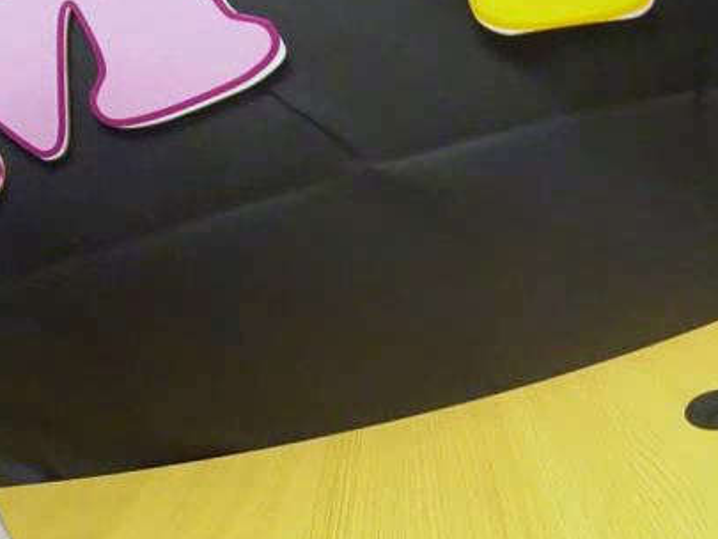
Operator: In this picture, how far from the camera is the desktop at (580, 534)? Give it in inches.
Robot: ~10.3 inches
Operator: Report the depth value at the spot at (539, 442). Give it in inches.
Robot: ~14.8 inches
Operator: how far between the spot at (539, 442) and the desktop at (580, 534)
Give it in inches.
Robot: ~4.6 inches
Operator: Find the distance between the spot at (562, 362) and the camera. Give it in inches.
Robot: ~18.6 inches
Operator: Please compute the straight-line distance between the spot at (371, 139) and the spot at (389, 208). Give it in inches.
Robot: ~2.3 inches
